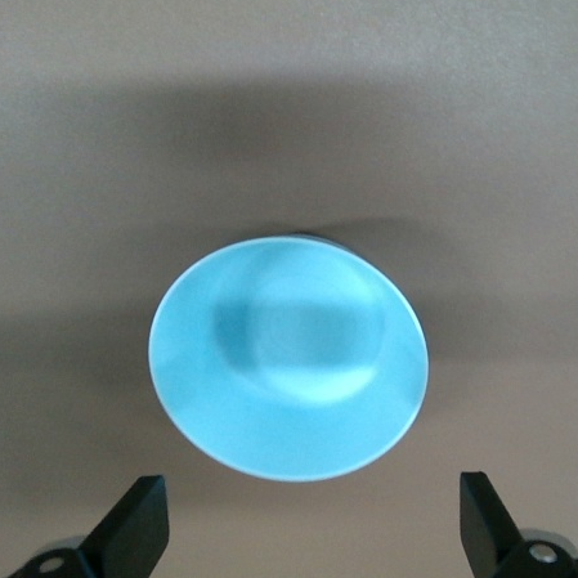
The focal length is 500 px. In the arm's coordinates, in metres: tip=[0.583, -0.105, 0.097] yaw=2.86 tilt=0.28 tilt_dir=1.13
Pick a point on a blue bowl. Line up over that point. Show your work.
Blue bowl: pixel (290, 358)
Spot straight below the gripper: (331, 347)
Offset right in the picture: about -0.021 m
Offset up in the picture: about -0.007 m
Picture right, in the arm's axes = (cos(yaw), sin(yaw)) = (cos(2.86), sin(2.86)) = (-0.961, 0.278)
Picture up, in the arm's axes = (-sin(yaw), cos(yaw)) = (-0.278, -0.961)
Move = offset right * picture right + offset up * picture up = -0.021 * (-0.961, 0.278) + (-0.007) * (-0.278, -0.961) = (0.022, 0.001) m
Target = tip + move = (0.583, -0.105) + (0.022, 0.001) = (0.605, -0.104) m
Distance to move = sqrt(0.022^2 + 0.001^2) = 0.022 m
Already lined up (within 0.02 m)? 0.022 >= 0.02, so no
